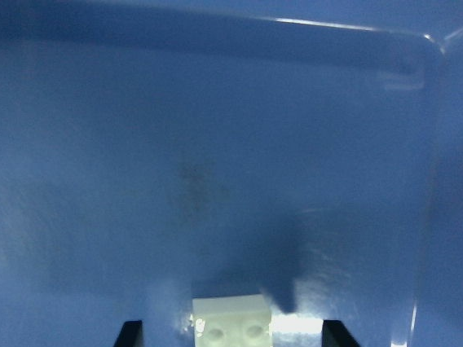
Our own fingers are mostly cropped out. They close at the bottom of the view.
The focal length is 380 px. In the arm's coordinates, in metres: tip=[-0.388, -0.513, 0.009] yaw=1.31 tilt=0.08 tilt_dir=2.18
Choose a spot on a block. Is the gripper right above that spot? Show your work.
Block: at (233, 337)
Where the gripper would land: (235, 332)
Error right in the image ≈ -0.001 m
Error up in the image ≈ 0.001 m
Image right, in the arm's axes = (cos(yaw), sin(yaw)) = (cos(1.31), sin(1.31)) = (0.258, 0.966)
Image up, in the arm's axes = (-sin(yaw), cos(yaw)) = (-0.966, 0.258)
Move = error right · image right + error up · image up = -0.001 · (0.258, 0.966) + 0.001 · (-0.966, 0.258) = (-0.001, -0.001) m
New position = tip + move = (-0.388, -0.513) + (-0.001, -0.001) = (-0.389, -0.514) m
Distance to move = √((-0.001)² + (-0.001)²) = 0.001 m
Lined up (within 0.02 m)? 0.001 < 0.02, so yes
